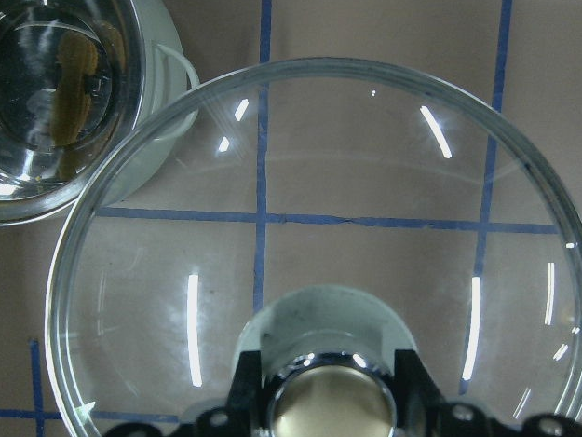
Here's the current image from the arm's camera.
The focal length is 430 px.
Of the spot at pixel column 492, row 117 and the spot at pixel column 96, row 405, which has the smaller depth? -> the spot at pixel column 492, row 117
what is distance of the spot at pixel column 341, row 148 to the camera
No need to be exact. -> 44 cm
Range to the spot at pixel column 481, row 196? No need to be exact. -> 45 cm
What is the depth value of the spot at pixel column 255, row 14? No need to be exact. -> 43 cm
what is distance of the spot at pixel column 523, row 72 to the camera
No need to be exact. -> 43 cm
What's the camera's distance to the spot at pixel column 351, row 129? No need to be exact. -> 43 cm
